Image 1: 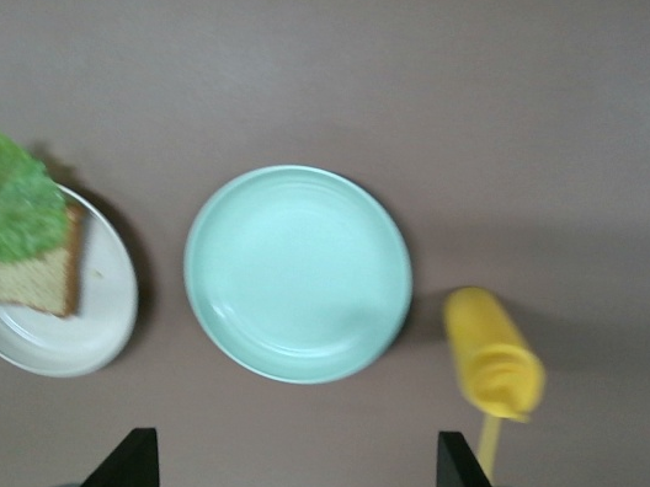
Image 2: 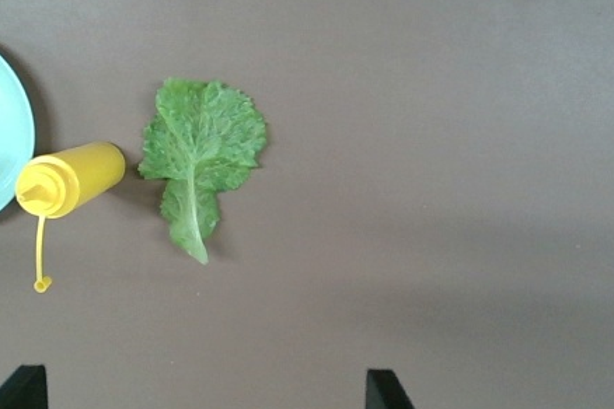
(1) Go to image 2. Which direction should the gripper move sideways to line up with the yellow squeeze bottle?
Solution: left
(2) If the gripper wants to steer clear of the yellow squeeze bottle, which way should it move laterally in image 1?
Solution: left
